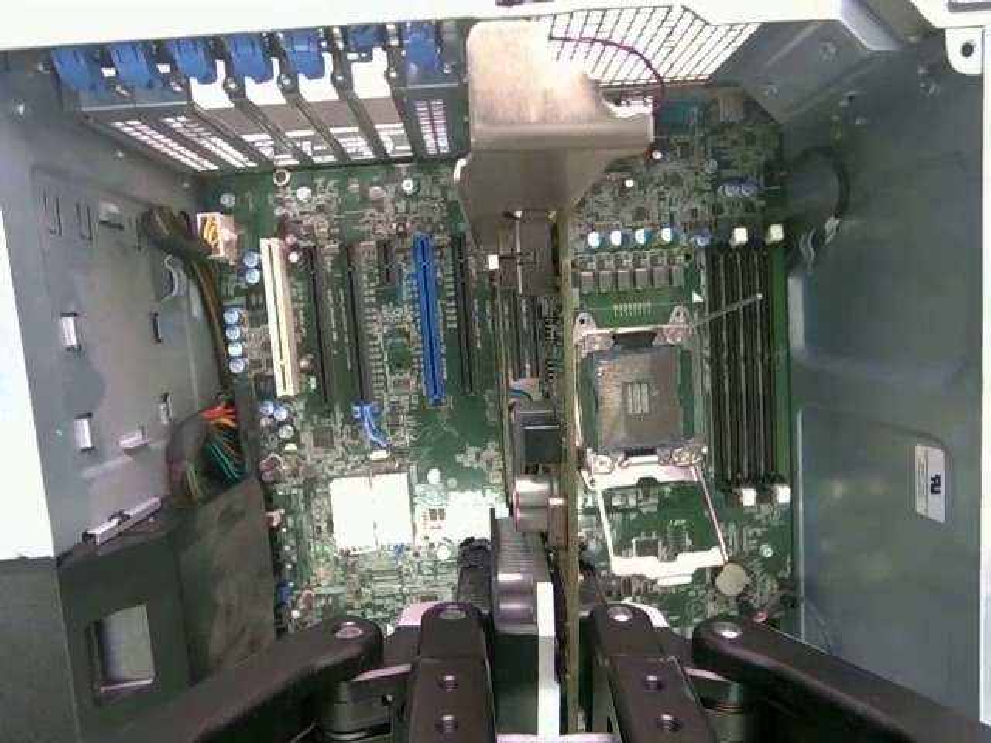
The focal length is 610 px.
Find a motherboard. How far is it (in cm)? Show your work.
Location: (383, 349)
Opposite edges: (259, 423), (786, 355)
Apparent span = √((786 - 259)² + (423 - 355)²) = 531 px
Physical span ≈ 30.3 cm
Distance from the camera = focal length · physical span / apparent span = 610 · 30.3 / 531 = 34.8 cm
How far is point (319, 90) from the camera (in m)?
0.23
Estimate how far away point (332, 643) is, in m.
0.09
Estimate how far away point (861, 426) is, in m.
0.29
